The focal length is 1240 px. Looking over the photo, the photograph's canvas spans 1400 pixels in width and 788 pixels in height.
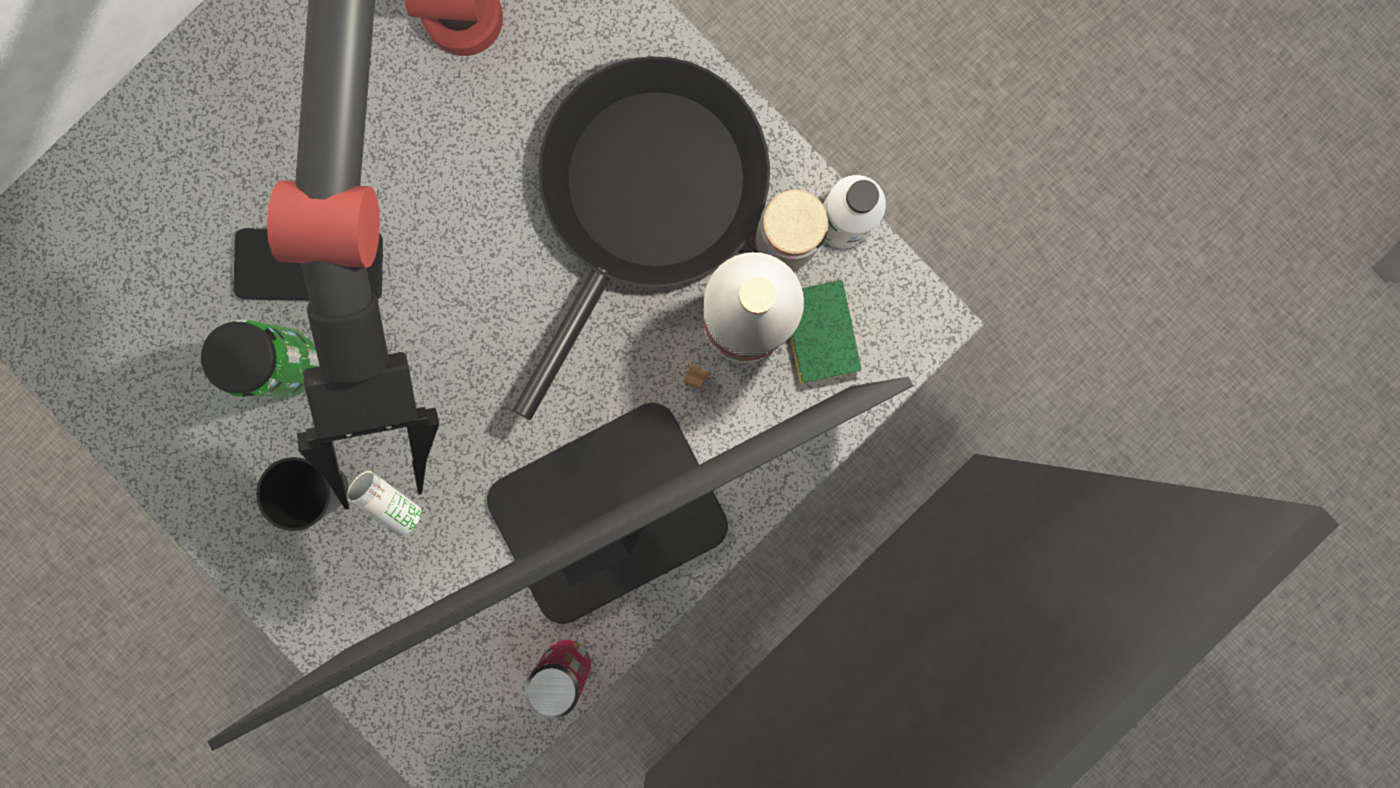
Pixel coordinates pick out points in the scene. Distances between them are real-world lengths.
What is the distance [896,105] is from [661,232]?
1002mm

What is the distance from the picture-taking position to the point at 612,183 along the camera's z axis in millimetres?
1325

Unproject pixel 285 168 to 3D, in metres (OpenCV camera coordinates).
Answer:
(-0.444, -0.241, 1.329)

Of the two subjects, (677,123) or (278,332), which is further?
(677,123)

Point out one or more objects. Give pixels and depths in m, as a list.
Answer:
- monitor [576, 500]: 1.314 m
- bottle [853, 210]: 1.175 m

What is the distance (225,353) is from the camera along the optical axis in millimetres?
1185

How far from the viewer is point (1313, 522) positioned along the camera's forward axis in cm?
96.1

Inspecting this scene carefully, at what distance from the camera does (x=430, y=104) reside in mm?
1330

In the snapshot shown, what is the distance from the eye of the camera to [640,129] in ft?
4.349

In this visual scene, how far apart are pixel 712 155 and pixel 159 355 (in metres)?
0.628

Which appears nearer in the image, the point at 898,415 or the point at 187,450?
the point at 187,450

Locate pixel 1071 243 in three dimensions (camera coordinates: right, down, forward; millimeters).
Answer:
(653, -264, 2182)

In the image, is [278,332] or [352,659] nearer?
[352,659]

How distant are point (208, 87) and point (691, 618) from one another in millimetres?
1221

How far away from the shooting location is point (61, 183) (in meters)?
1.329

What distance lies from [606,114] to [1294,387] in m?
1.454

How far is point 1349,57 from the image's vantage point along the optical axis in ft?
7.174

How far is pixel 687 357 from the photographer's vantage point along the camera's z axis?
1.326m
